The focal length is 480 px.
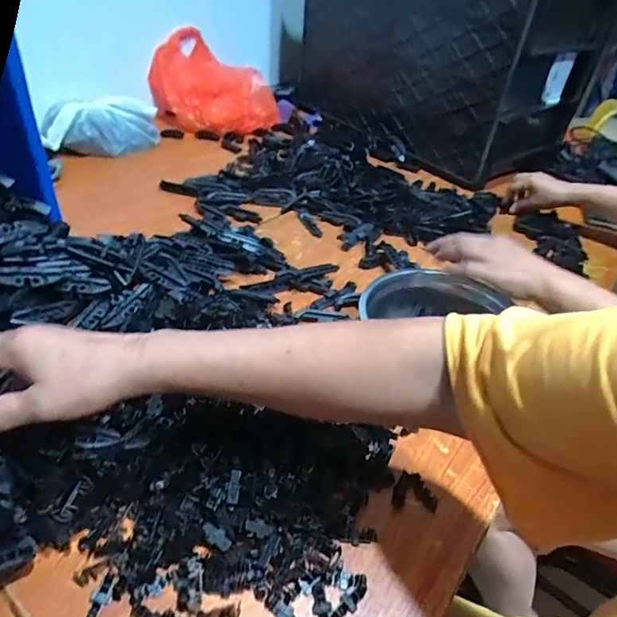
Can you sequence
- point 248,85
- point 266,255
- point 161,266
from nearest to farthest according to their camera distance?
1. point 161,266
2. point 266,255
3. point 248,85

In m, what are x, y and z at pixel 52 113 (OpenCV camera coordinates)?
(-0.486, -0.371, 0.921)

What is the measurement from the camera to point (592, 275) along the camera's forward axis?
2.592 feet

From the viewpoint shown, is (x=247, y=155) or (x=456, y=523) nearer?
(x=456, y=523)

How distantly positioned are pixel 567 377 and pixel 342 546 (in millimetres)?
231

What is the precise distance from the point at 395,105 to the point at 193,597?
3.385 ft

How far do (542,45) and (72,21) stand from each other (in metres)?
1.05

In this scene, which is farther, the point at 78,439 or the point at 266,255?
the point at 266,255

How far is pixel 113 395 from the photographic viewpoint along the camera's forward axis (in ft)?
1.05

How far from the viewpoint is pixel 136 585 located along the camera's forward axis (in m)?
0.34

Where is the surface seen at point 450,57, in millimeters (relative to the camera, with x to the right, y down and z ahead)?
(283, -499, 949)

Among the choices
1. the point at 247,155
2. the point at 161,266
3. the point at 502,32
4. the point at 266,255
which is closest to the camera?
the point at 161,266

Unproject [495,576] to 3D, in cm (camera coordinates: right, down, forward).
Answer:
(27.1, 39.0, 67.9)

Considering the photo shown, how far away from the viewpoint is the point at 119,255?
56.0cm

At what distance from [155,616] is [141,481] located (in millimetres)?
101

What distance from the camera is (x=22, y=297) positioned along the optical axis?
505mm

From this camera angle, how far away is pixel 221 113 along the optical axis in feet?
3.60

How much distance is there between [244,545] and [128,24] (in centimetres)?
119.7

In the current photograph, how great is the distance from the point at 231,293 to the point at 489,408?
37.6 centimetres

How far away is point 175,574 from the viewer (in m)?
0.35

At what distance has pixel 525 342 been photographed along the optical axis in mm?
275

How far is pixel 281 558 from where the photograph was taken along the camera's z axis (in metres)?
0.36
